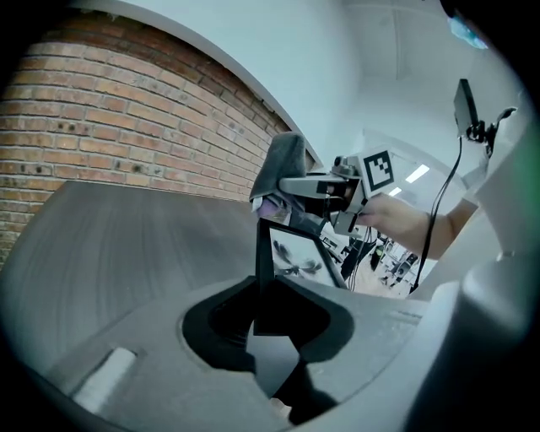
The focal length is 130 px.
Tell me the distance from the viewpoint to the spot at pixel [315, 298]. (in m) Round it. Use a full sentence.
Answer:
Looking through the camera, the spot at pixel [315, 298] is about 0.07 m away.
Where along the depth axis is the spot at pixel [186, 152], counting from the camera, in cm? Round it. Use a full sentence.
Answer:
In camera coordinates, the spot at pixel [186, 152] has a depth of 54 cm.
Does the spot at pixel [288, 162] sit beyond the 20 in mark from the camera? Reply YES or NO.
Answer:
NO
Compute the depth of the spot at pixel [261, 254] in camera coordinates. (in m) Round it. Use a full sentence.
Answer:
The spot at pixel [261, 254] has a depth from the camera of 0.13 m.
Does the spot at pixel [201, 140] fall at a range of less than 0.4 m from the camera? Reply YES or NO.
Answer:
NO
